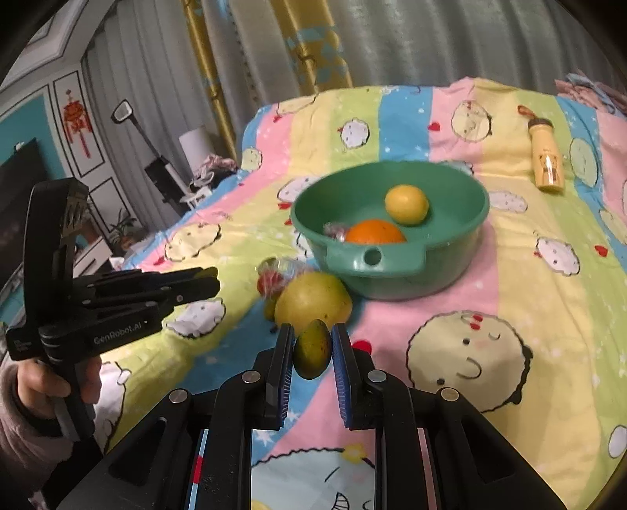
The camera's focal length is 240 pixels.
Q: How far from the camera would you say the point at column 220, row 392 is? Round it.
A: 6 cm
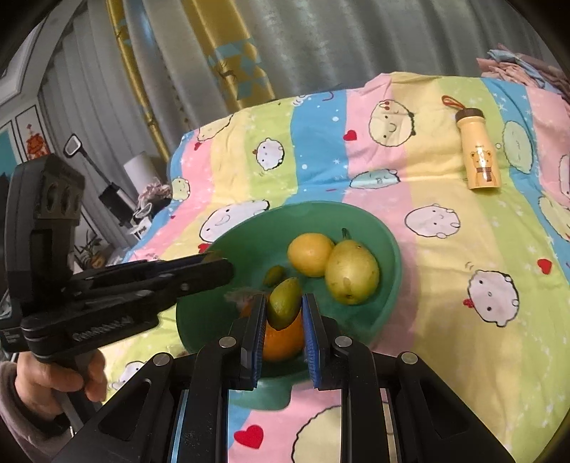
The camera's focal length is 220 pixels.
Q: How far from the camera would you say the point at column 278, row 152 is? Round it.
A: 47 cm
